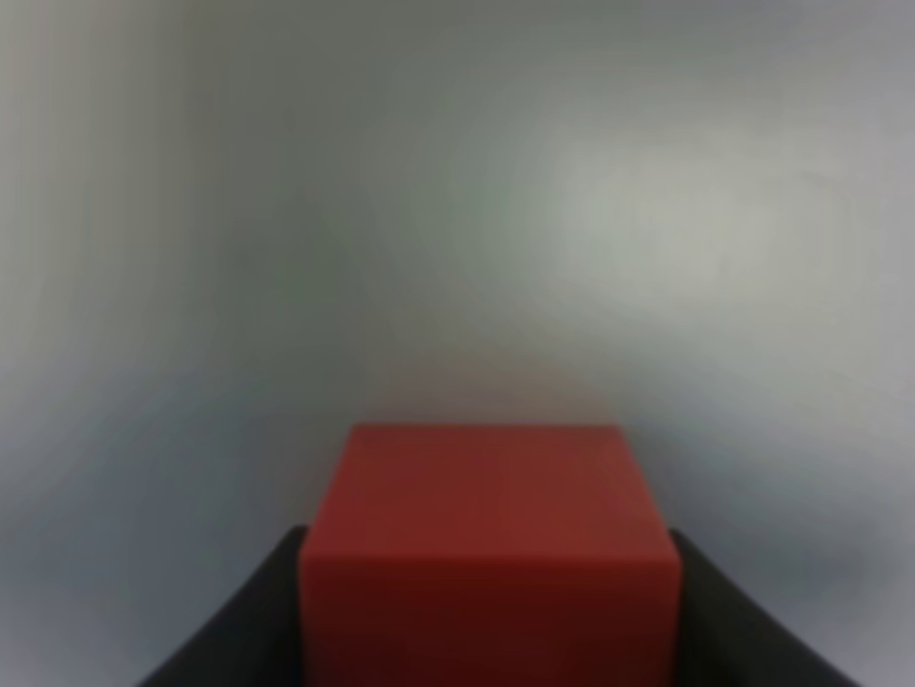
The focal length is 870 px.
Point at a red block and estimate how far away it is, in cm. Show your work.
Position in the image: (478, 557)
Edges: (300, 556), (676, 556)
Apparent size = 676 - 300 = 376 px
Actual size ≈ 4.2 cm
Distance = focal length × actual size / apparent size = 870 × 4.2 / 376 = 9.7 cm
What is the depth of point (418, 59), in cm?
11.5
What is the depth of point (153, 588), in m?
0.141
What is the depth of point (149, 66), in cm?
11.7
